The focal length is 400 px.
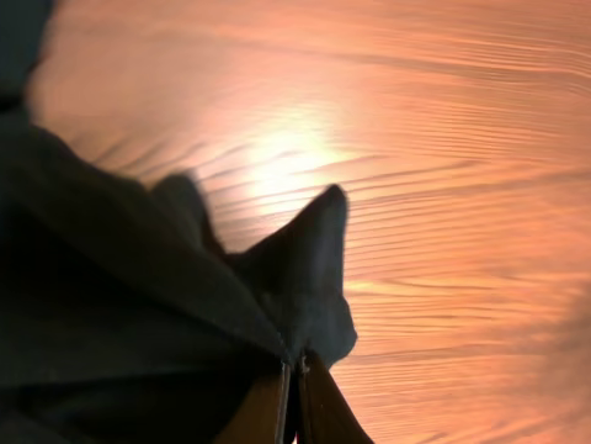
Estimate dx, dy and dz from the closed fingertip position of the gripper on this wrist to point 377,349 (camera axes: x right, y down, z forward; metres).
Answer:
(0.081, 0.092, 0.298)

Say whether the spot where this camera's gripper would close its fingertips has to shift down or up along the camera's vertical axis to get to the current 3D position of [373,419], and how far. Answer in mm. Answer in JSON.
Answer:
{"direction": "down", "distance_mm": 163}

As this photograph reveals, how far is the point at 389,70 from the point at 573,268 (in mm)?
310

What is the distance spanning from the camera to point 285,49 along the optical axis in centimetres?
35.3

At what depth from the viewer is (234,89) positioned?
34.4 centimetres

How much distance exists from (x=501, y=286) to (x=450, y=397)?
0.13 meters

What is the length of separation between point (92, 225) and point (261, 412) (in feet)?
0.80

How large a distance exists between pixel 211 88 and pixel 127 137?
8.0 centimetres

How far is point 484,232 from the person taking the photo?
0.42m

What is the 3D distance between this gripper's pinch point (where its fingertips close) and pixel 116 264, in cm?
19.4

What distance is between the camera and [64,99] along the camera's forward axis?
1.015 feet

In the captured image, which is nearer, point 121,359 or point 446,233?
point 121,359

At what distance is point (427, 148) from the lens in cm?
39.6

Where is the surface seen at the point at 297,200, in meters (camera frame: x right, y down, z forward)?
(0.002, -0.019, 0.363)

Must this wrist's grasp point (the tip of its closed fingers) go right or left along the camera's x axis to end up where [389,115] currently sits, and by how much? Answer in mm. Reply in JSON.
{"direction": "right", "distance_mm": 91}

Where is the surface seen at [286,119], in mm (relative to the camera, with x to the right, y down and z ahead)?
(-8, -92, 357)

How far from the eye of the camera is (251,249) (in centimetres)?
35.1

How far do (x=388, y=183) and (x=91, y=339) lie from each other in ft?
0.92

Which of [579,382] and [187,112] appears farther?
[579,382]

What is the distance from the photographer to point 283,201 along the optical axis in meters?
0.36

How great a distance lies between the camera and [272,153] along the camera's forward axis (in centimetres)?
35.5

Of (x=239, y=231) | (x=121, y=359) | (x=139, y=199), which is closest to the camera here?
(x=121, y=359)

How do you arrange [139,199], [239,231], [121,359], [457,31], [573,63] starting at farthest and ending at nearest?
1. [573,63]
2. [457,31]
3. [239,231]
4. [139,199]
5. [121,359]

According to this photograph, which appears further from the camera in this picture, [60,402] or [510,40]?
[510,40]

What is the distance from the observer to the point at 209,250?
0.34 m

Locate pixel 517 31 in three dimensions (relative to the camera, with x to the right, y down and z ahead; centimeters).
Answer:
(23.4, -20.0, 41.8)

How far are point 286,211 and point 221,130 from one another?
0.09 metres
